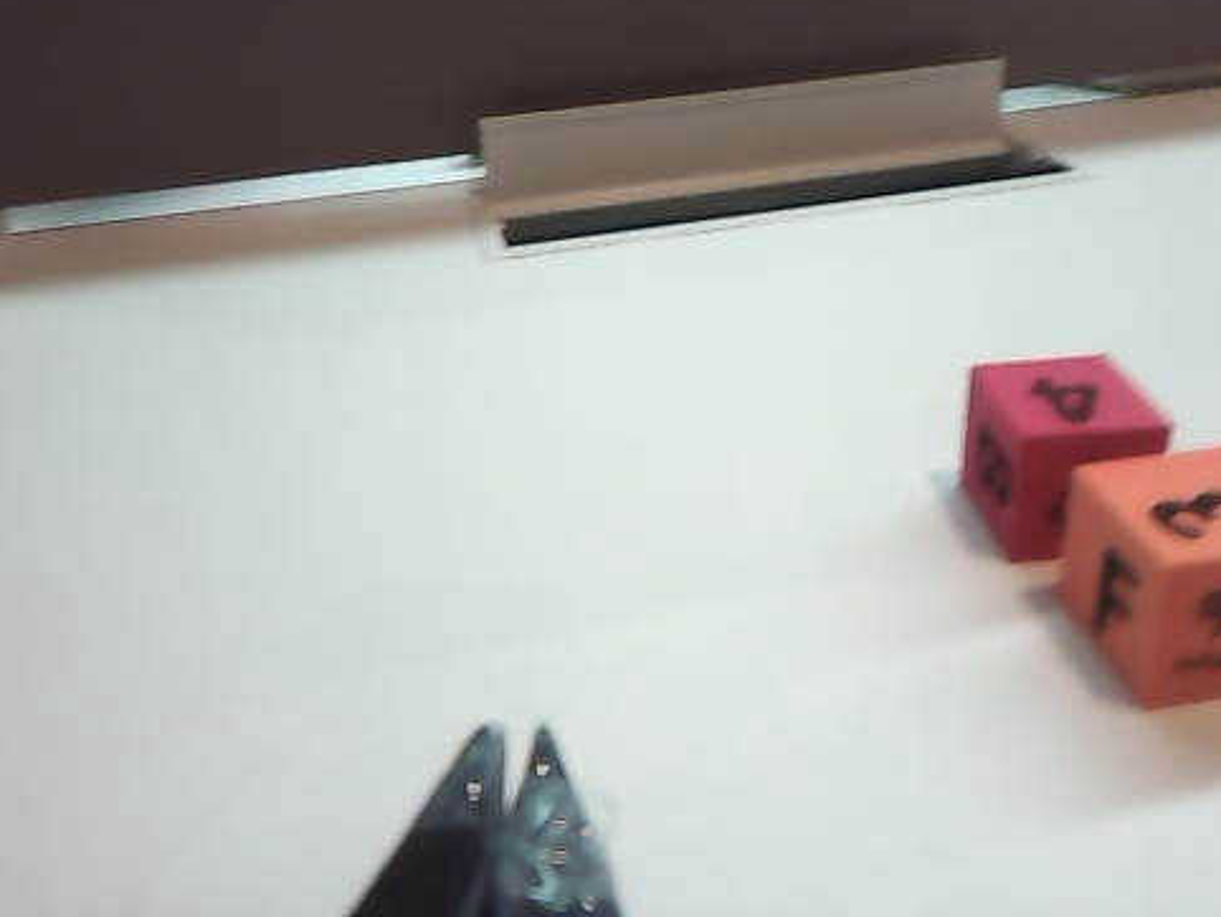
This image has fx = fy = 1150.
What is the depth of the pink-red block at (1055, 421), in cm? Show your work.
True size: about 7.0 cm
Endpoints: (972, 503), (1115, 363)
Apparent size = sqrt((1115 - 972)^2 + (503 - 363)^2) = 200 px
Depth = focal length * true size / apparent size = 1150 * 7.0 / 200 = 40.2 cm
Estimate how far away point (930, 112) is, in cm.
81.1
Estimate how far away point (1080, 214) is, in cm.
68.4
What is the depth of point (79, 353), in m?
0.58
